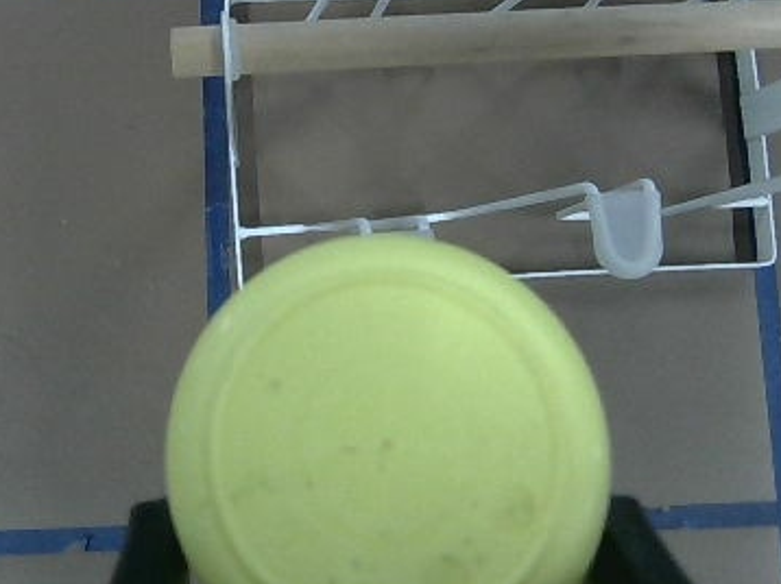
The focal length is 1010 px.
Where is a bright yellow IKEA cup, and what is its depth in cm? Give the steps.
Position in the image: (387, 434)
Endpoints: (187, 362), (587, 562)
Size in pixels = sqrt((587 - 187)^2 + (562 - 362)^2) = 447 px
True size ≈ 5.8 cm
Distance from the camera = focal length * true size / size in pixels = 1010 * 5.8 / 447 = 13.1 cm
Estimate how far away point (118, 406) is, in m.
0.42
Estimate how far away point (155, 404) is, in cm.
42.4
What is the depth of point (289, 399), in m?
0.13
